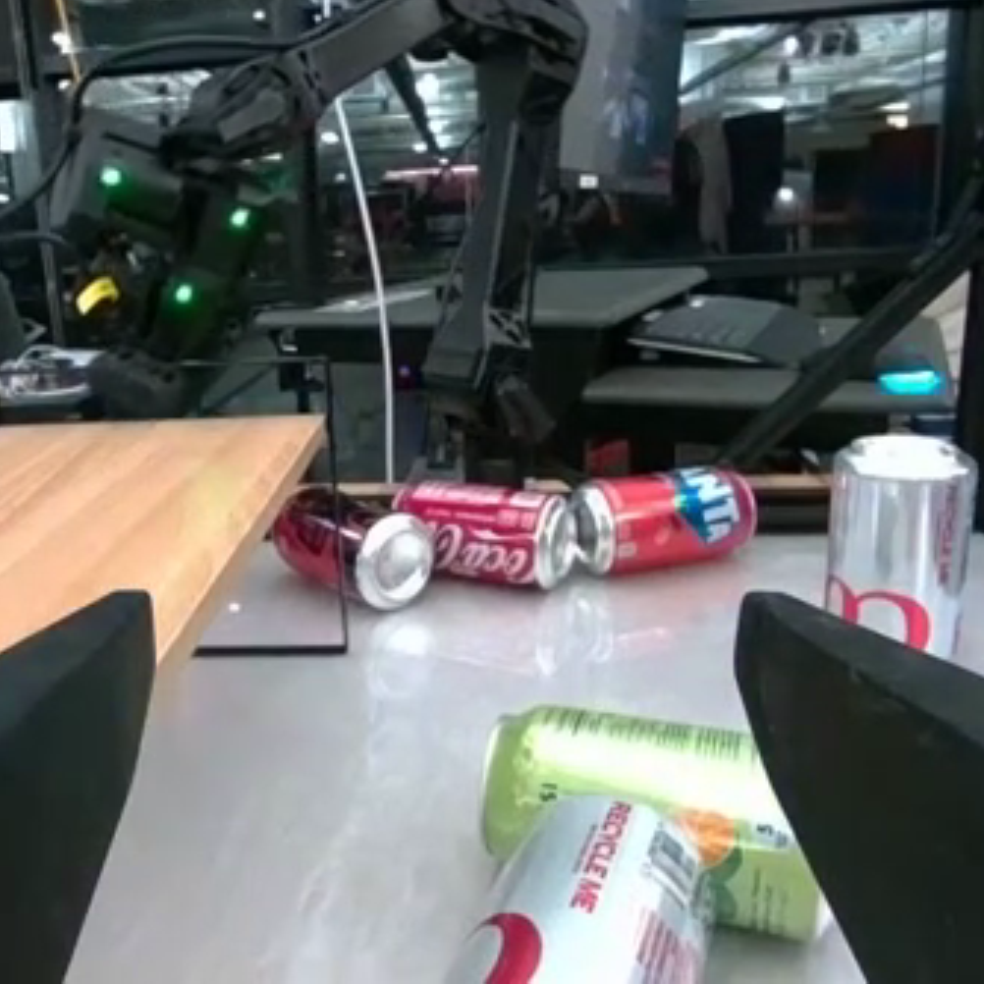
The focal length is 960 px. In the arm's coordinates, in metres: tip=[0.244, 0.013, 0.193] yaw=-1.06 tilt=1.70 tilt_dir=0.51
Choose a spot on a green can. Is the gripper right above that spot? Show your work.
Green can: at (682, 767)
Where the gripper would land: below the picture
Gap right in the picture ≈ 0.100 m
Gap up in the picture ≈ 0.202 m
Picture right, in the arm's axes = (cos(yaw), sin(yaw)) = (cos(-1.06), sin(-1.06)) = (0.489, -0.872)
Picture up, in the arm's axes = (-sin(yaw), cos(yaw)) = (0.872, 0.489)
Move = gap right × picture right + gap up × picture up = 0.100 × (0.489, -0.872) + 0.202 × (0.872, 0.489) = (0.225, 0.012) m
New position = tip + move = (0.244, 0.013) + (0.225, 0.012) = (0.469, 0.025) m
Distance to move = √(0.225² + 0.012²) = 0.225 m
Lined up (within 0.02 m)? 0.225 ≥ 0.02, so no
